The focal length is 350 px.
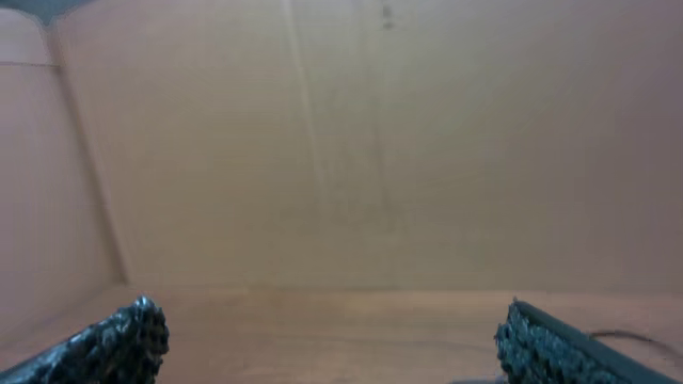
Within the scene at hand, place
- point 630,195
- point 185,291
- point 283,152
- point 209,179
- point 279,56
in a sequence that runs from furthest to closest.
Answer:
point 185,291 > point 209,179 > point 283,152 > point 279,56 > point 630,195

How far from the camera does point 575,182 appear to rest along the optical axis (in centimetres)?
57.2

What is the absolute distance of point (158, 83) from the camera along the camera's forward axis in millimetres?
831

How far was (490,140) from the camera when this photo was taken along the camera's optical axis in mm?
603

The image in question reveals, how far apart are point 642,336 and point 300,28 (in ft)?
2.488

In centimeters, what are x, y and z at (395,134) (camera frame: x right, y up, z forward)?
(10.8, 10.6, 66.1)

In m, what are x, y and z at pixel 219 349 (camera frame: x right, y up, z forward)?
(-0.224, -0.298, 0.646)

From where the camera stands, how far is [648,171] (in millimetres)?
533

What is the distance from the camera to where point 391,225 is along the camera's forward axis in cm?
70.7

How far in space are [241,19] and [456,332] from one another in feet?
2.379

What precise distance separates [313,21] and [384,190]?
1.162 feet

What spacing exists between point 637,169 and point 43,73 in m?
1.330

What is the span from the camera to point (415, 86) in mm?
626

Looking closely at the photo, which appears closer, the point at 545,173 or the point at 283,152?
the point at 545,173

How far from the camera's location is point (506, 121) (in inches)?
23.10

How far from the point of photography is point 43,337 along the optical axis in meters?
0.819

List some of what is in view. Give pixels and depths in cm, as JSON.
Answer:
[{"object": "cardboard wall", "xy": [352, 140], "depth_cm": 69.2}]

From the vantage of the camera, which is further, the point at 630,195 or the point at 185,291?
the point at 185,291
